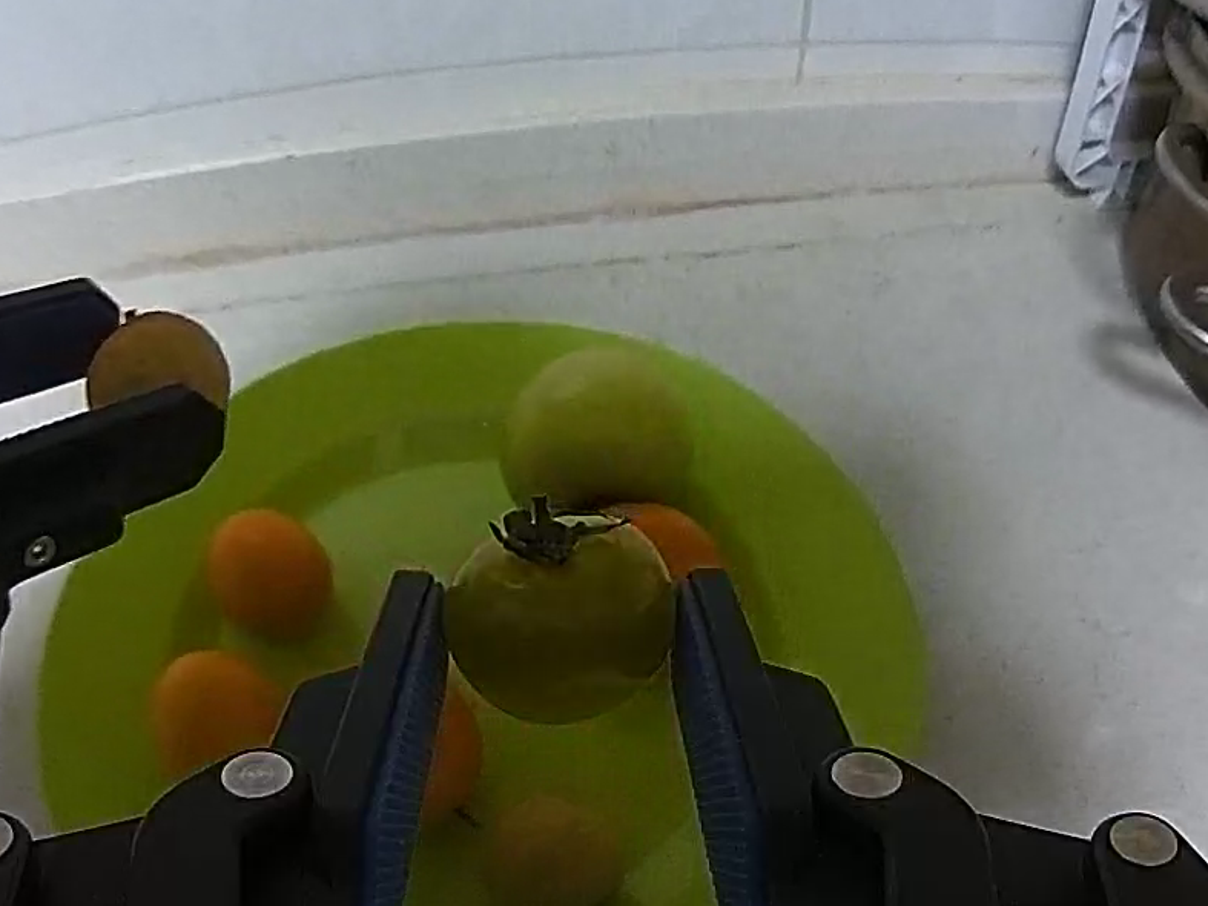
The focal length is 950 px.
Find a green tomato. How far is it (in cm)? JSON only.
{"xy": [600, 424], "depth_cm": 23.2}
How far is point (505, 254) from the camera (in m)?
0.36
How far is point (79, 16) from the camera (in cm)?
30.2
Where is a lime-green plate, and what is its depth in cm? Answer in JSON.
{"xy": [370, 438], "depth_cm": 27.8}
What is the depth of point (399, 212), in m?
0.36
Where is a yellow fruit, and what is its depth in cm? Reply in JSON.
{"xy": [267, 570], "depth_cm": 22.3}
